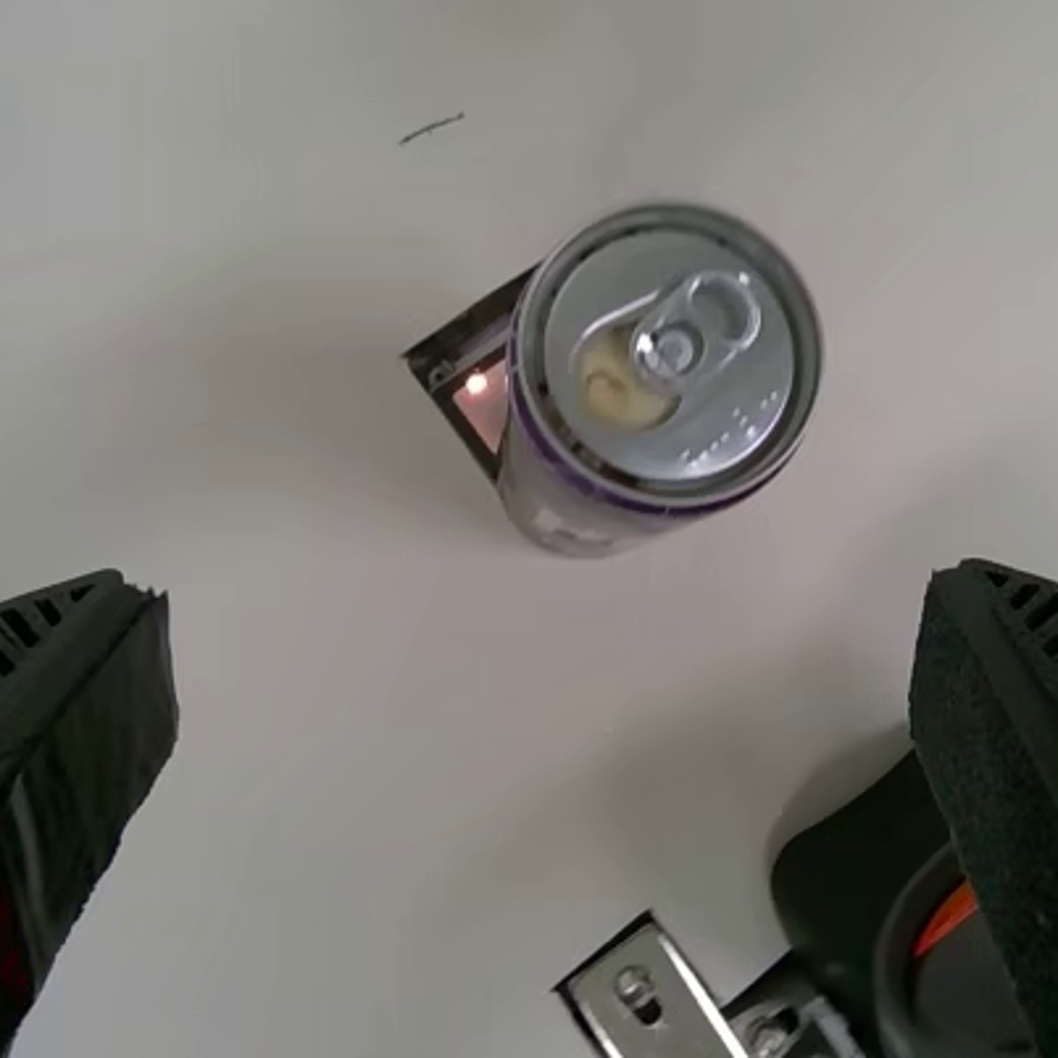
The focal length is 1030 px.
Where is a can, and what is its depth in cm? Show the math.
Position in the image: (661, 343)
Edge pixels: (509, 370), (813, 395)
Apparent size = √((813 - 509)² + (395 - 370)²) = 305 px
Physical size ≈ 5.5 cm
Distance from the camera = focal length · physical size / apparent size = 1030 · 5.5 / 305 = 18.6 cm
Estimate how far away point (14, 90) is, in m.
0.31
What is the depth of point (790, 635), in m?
0.33
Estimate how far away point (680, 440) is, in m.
0.18
